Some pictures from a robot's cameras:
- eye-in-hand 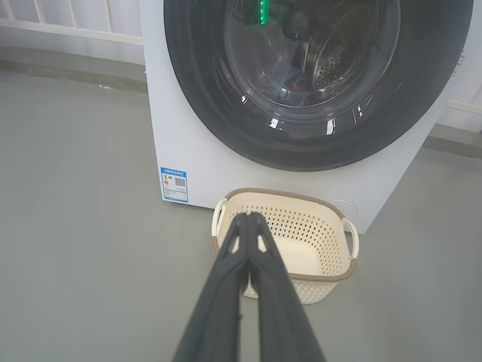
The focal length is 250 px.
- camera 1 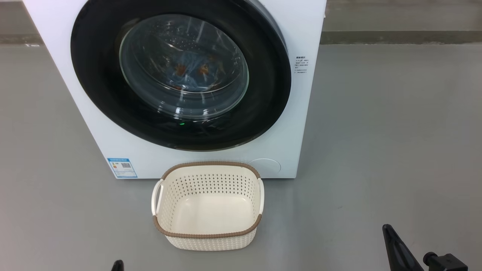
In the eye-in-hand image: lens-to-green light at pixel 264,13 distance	419 millimetres.
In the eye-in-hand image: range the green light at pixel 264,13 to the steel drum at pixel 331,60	145 millimetres.
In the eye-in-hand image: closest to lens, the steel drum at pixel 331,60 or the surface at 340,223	The steel drum at pixel 331,60.
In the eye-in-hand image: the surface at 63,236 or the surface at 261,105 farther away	The surface at 63,236.
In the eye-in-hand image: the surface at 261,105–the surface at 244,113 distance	42 millimetres.
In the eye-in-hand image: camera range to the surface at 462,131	1344 millimetres.
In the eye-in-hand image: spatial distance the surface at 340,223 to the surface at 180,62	457 millimetres.
